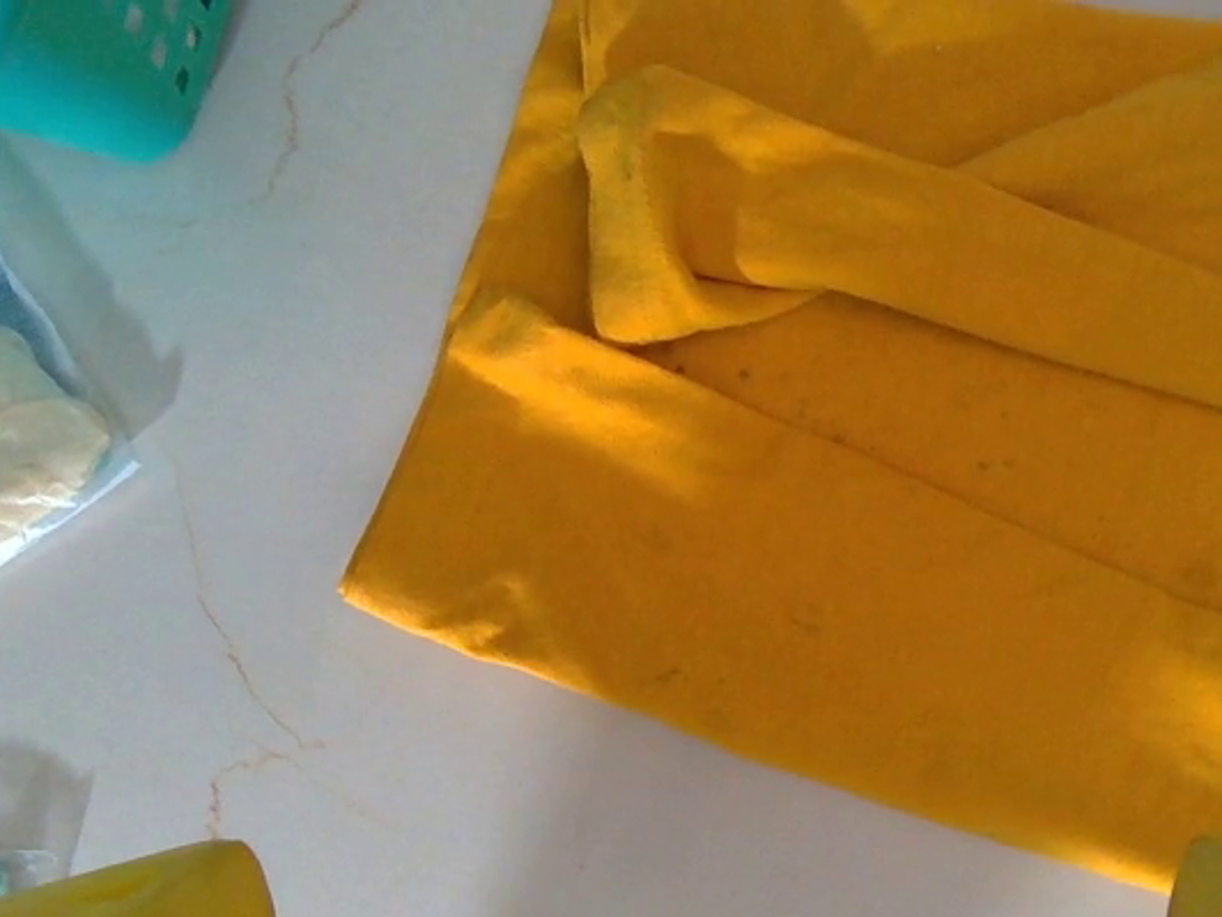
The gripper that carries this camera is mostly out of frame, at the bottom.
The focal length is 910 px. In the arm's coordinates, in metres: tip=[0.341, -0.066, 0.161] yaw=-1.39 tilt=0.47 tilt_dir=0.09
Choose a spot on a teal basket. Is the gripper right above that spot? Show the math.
Teal basket: at (88, 74)
Where the gripper would land: (694, 699)
Offset right in the picture ~ -0.119 m
Offset up in the picture ~ 0.134 m
Picture right, in the arm's axes = (cos(yaw), sin(yaw)) = (cos(-1.39), sin(-1.39)) = (0.180, -0.984)
Picture up, in the arm's axes = (-sin(yaw), cos(yaw)) = (0.984, 0.180)
Move = offset right * picture right + offset up * picture up = -0.119 * (0.180, -0.984) + 0.134 * (0.984, 0.180) = (0.110, 0.141) m
New position = tip + move = (0.341, -0.066) + (0.110, 0.141) = (0.451, 0.075) m
Distance to move = sqrt(0.110**2 + 0.141**2) = 0.179 m
Lined up (within 0.02 m)? 0.179 >= 0.02, so no
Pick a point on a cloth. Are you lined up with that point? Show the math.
Cloth: at (929, 419)
Where the gripper would land: (694, 699)
Offset right in the picture ~ 0.062 m
Offset up in the picture ~ 0.071 m
Picture right, in the arm's axes = (cos(yaw), sin(yaw)) = (cos(-1.39), sin(-1.39)) = (0.180, -0.984)
Picture up, in the arm's axes = (-sin(yaw), cos(yaw)) = (0.984, 0.180)
Move = offset right * picture right + offset up * picture up = 0.062 * (0.180, -0.984) + 0.071 * (0.984, 0.180) = (0.081, -0.048) m
New position = tip + move = (0.341, -0.066) + (0.081, -0.048) = (0.422, -0.114) m
Distance to move = sqrt(0.081**2 + (-0.048)**2) = 0.094 m
Lined up (within 0.02 m)? 0.094 >= 0.02, so no
